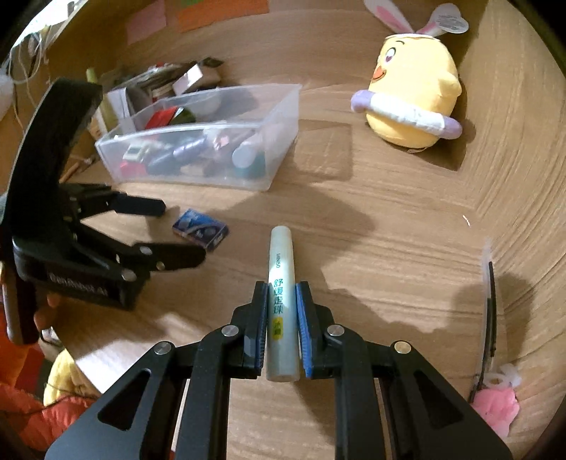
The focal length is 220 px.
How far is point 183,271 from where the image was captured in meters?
0.16

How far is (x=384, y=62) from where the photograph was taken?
19.1cm

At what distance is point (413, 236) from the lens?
0.533 feet

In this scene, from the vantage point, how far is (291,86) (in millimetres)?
250

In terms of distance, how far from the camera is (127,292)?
0.305ft

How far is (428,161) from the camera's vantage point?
23.9 centimetres

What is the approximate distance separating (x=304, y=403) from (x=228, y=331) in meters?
0.07

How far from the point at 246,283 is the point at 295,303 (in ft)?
0.17

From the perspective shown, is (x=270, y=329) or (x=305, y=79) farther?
(x=305, y=79)

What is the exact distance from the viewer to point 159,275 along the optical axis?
0.515ft

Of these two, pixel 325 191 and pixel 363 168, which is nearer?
pixel 325 191

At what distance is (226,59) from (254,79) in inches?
3.06

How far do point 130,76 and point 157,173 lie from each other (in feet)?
1.43

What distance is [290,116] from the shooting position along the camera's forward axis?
0.23 meters

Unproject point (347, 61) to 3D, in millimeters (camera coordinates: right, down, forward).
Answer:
(120, -306, 279)

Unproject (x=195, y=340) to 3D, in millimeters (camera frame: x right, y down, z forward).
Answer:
(-54, 68, 122)

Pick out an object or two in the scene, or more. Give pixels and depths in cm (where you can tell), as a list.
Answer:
- yellow chick plush [412, 106]: 17.4 cm
- pale green tube [280, 269]: 12.2 cm
- pack [200, 229]: 17.7 cm
- thin black comb-like strip [490, 318]

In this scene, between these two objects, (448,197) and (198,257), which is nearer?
(198,257)
